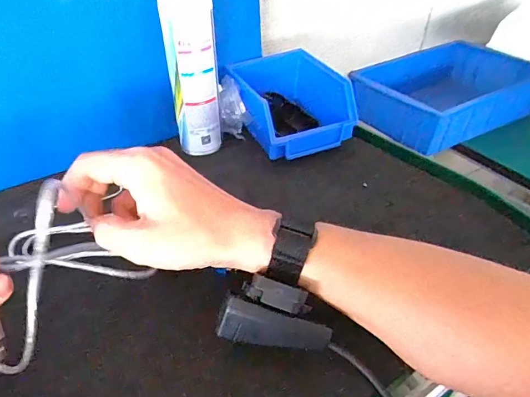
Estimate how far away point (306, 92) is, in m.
0.441
